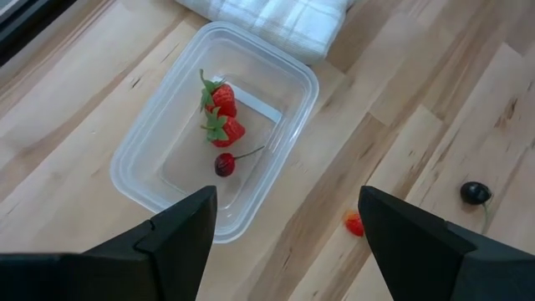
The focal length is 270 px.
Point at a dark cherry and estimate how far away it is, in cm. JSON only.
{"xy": [476, 193], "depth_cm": 28.2}
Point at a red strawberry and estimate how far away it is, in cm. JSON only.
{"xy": [354, 221], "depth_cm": 27.1}
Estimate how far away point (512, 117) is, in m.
0.326
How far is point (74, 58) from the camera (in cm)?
27.6
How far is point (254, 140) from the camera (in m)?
0.283
